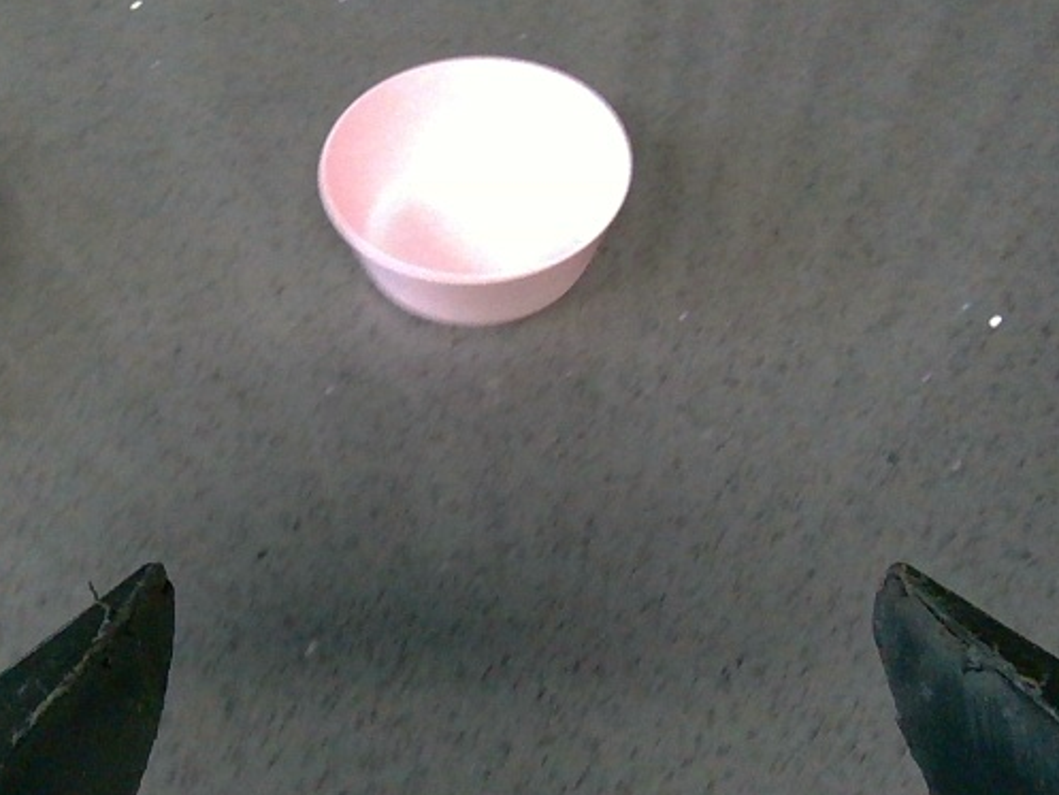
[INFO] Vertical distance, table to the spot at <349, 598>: 0.0 centimeters.
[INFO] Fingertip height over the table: 17.2 centimeters.
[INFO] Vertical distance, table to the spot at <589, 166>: 2.6 centimeters.
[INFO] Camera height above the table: 26.8 centimeters.
